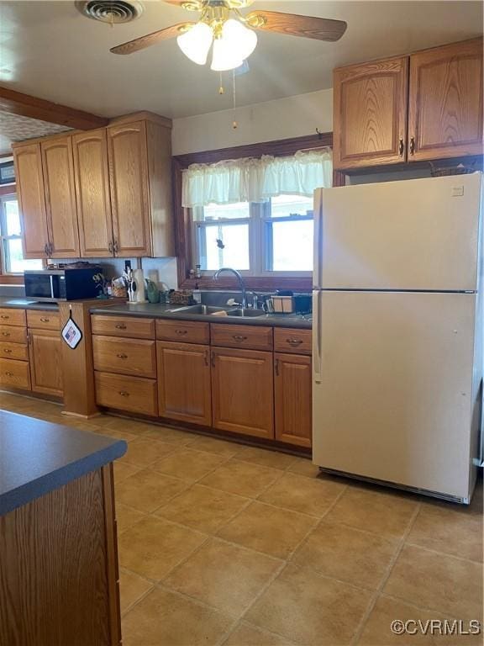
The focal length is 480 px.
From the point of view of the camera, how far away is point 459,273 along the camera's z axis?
217cm

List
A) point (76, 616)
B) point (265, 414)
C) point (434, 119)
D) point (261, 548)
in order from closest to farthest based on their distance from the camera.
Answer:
point (76, 616)
point (261, 548)
point (434, 119)
point (265, 414)

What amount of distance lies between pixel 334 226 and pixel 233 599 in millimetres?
1751

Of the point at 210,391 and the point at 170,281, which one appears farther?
the point at 170,281

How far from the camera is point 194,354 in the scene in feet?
10.7

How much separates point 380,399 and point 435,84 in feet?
5.45

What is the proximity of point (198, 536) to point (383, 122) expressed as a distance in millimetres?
2346

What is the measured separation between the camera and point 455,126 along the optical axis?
8.09 feet

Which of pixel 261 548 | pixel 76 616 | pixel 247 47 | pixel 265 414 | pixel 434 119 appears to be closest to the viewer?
pixel 76 616

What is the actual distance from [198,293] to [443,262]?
2.10 m

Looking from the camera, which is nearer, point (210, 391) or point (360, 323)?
point (360, 323)

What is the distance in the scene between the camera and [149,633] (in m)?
1.64

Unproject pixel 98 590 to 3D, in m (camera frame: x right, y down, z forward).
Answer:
(-0.33, 0.61, 1.10)

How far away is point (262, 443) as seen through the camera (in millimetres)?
3184

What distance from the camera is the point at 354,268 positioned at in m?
2.44

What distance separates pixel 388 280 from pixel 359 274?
151mm

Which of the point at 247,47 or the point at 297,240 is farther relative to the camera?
the point at 297,240

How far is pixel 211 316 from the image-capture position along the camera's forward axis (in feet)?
10.4

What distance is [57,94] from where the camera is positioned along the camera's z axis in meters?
3.24

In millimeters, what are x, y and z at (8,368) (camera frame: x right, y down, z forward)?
(-2146, 414, 4406)

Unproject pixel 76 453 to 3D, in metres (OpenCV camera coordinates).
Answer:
(-0.35, 0.28, 1.02)

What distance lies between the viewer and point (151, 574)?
194 centimetres

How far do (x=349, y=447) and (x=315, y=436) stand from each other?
0.66 feet
